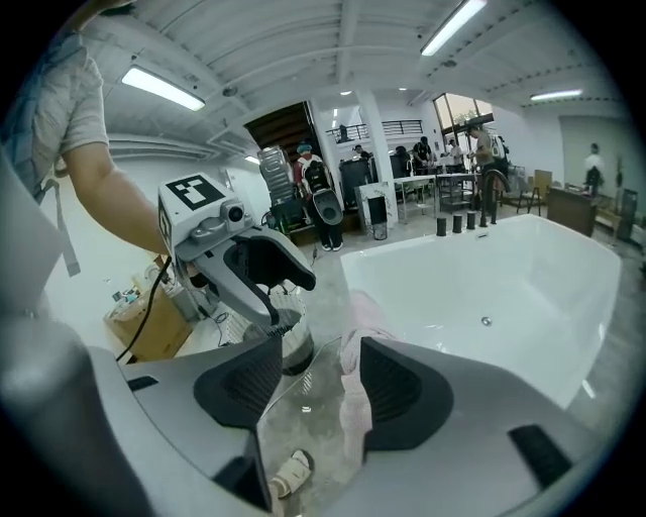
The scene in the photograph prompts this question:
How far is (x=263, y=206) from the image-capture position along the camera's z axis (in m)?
5.781

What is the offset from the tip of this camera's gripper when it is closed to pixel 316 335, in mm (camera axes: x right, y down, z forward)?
(-6, 456, 897)

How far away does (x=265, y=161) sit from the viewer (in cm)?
256.7

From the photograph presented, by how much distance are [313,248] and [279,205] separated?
91.2cm

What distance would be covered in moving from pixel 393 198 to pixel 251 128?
3230 millimetres

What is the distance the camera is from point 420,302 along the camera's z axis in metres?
0.647

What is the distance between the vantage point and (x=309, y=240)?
294.7cm

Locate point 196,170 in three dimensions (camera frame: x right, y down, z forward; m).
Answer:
(-2.745, -2.084, 2.580)

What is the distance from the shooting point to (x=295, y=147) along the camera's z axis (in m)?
3.285

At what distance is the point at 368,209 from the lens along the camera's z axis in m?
2.268

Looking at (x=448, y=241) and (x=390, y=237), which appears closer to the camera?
(x=448, y=241)

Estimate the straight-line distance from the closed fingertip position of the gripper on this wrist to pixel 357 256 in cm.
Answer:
56.2

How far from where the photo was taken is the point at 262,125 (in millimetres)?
2496

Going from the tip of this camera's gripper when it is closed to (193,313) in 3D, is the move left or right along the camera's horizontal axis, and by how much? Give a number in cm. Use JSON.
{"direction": "left", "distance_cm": 153.8}

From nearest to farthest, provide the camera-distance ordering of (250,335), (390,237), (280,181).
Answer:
(250,335), (390,237), (280,181)

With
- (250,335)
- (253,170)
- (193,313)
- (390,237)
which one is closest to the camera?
(250,335)

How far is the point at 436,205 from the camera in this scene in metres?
2.454

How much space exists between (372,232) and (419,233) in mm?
732

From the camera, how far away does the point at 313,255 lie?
227.6 cm

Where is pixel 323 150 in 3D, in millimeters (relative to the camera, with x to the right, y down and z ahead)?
(98, -2096, 2494)

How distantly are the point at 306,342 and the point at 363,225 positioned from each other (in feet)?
7.599

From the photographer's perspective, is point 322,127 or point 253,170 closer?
point 322,127

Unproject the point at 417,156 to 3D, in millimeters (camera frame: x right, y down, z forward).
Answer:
(2716, -2924, 3253)

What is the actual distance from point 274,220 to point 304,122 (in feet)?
7.876

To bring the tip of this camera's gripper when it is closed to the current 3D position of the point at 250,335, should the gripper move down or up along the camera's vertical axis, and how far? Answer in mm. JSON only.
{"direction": "down", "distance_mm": 382}

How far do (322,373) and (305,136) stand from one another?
4279 millimetres

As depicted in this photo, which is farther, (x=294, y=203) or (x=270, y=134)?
(x=270, y=134)
